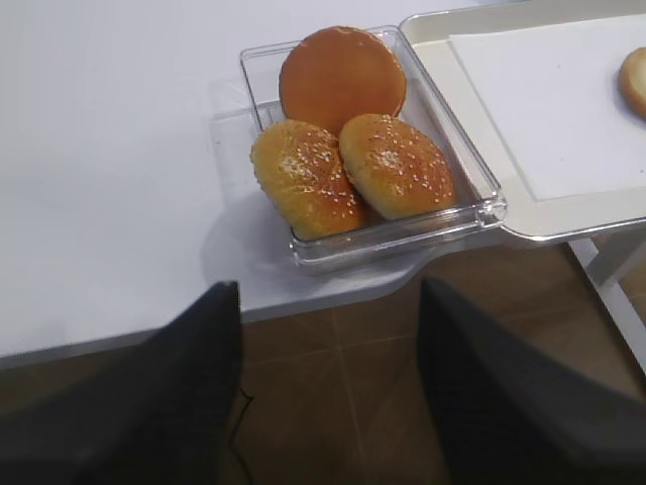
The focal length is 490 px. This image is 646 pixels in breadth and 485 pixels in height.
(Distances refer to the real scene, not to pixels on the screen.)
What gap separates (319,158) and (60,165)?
0.736ft

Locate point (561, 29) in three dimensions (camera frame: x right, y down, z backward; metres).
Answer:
(0.198, -0.158, -0.417)

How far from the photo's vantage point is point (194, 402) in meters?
0.085

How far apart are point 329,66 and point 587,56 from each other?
227mm

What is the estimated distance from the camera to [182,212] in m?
0.354

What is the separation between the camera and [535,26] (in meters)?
0.420

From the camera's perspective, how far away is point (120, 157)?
0.384 metres

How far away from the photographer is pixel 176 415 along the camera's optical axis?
0.246ft

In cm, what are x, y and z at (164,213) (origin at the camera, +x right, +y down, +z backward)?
(-11.4, -0.4, -35.3)

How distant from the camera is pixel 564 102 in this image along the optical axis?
364 millimetres

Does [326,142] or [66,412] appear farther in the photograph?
[326,142]

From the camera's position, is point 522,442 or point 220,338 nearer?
point 522,442

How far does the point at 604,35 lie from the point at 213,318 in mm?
435

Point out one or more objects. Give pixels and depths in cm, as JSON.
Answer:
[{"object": "smooth brown bun", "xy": [342, 76], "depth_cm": 30.4}]

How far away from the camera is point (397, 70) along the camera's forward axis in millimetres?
307

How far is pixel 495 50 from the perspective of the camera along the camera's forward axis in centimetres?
40.3

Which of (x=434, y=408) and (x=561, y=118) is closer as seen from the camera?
(x=434, y=408)

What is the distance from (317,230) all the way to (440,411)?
17.3 centimetres
